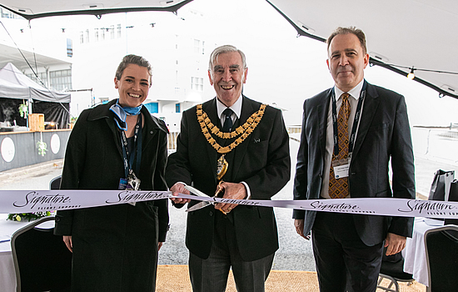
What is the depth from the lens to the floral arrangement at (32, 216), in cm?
236.4
